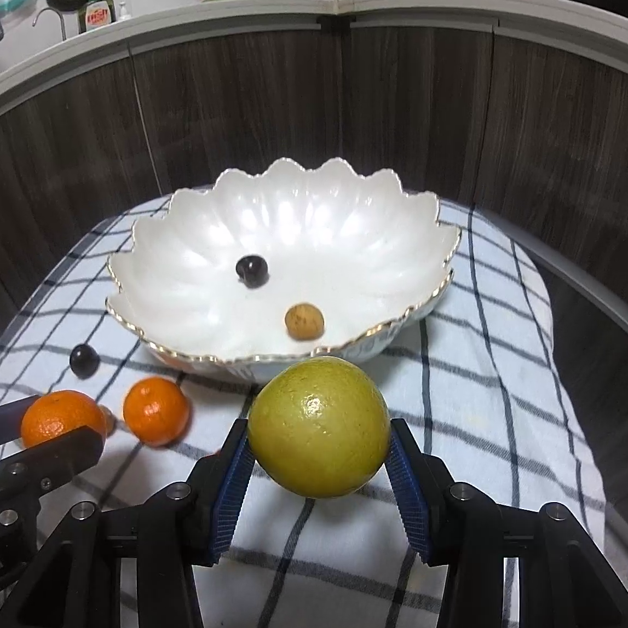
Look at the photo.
> I'm about to grab the green fruit. How wide is it? Use centimetres. Just the number.
4.3
> How much distance separates the camera from the green fruit? Use centimetres. Just the number.
9.2
> Does the white scalloped bowl or the checked cloth sit farther from the camera?
white scalloped bowl
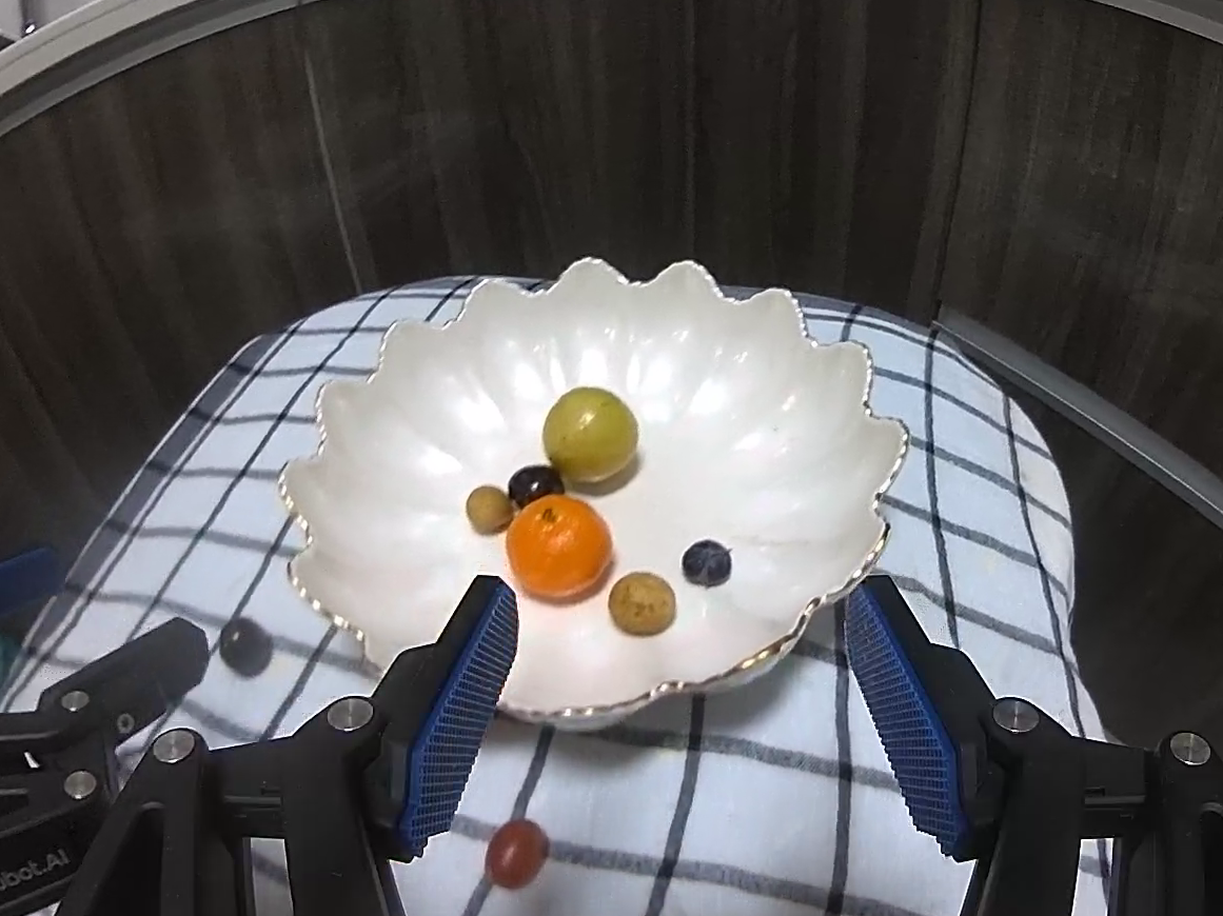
> How much distance separates the camera from the white scalloped bowl? Use centimetres. Just the number.
34.3
> Does the checked cloth or the blueberry near column 704, row 561 sit farther from the camera?
blueberry
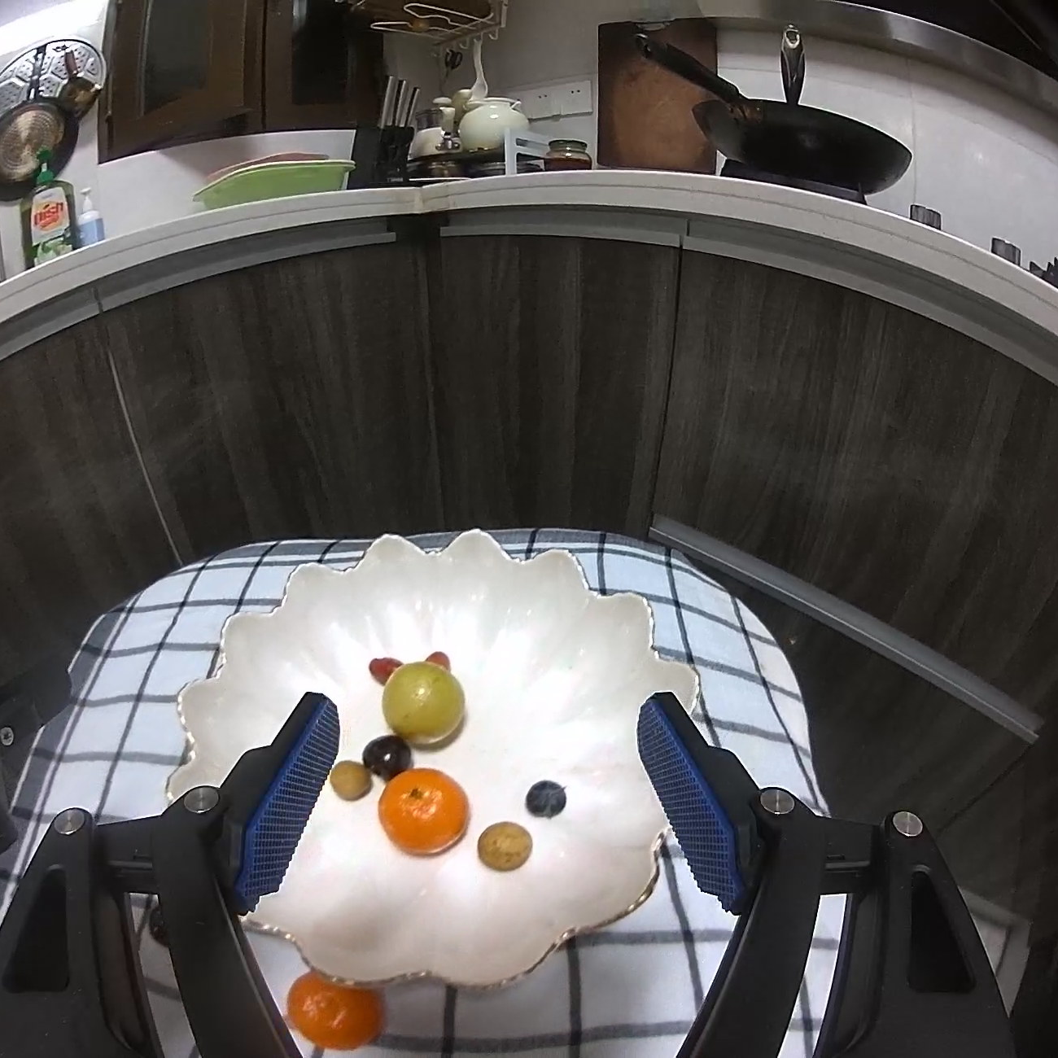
> How much distance separates the camera from the dark cherry near column 388, row 754? Use centimetres. Just the number.
25.9
> Does the blueberry near column 546, row 798 or the white scalloped bowl sit farther from the camera?
white scalloped bowl
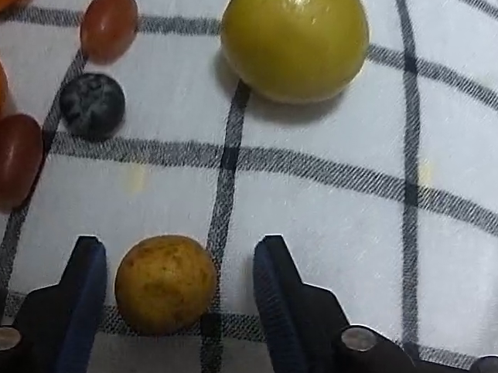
> How much distance separates the camera from the cloth near column 466, row 196? Use centimetres. Just the number.
14.0
